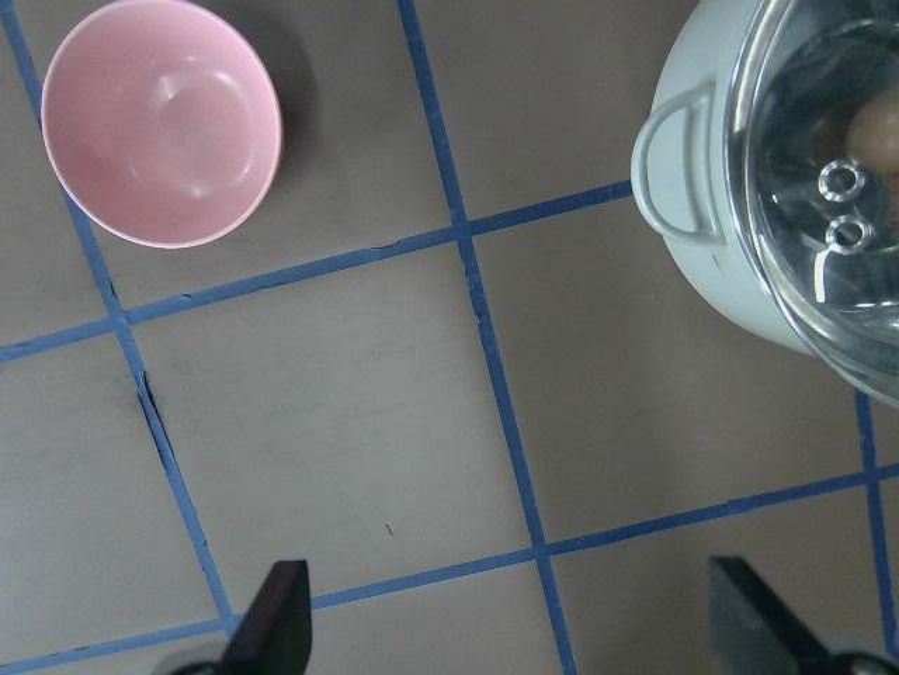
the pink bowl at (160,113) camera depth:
0.400 m
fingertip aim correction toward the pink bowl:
Left: 0.193 m, then up: 0.171 m
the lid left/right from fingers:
Right: 0.206 m
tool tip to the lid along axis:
0.221 m
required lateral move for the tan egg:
Right
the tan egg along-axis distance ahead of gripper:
0.204 m
